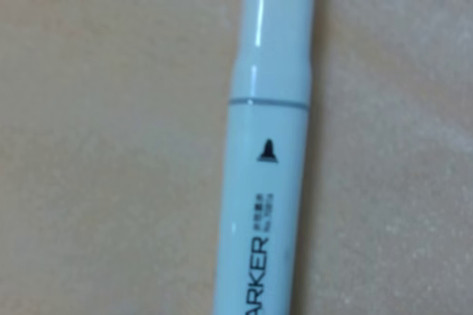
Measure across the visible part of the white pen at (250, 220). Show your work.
Real size: about 1.4 cm
Edges: (221, 218), (296, 224)
Size in pixels = sqrt((296 - 221)^2 + (224 - 218)^2) = 75 px
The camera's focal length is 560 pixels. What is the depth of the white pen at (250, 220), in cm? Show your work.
Depth = focal length * real size / size in pixels = 560 * 1.4 / 75 = 10.5 cm
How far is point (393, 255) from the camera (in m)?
0.114
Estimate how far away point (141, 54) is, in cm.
10.9
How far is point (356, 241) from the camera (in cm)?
11.4
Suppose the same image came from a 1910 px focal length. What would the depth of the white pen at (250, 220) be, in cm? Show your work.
Depth = focal length * real size / size in pixels = 1910 * 1.4 / 75 = 35.7 cm
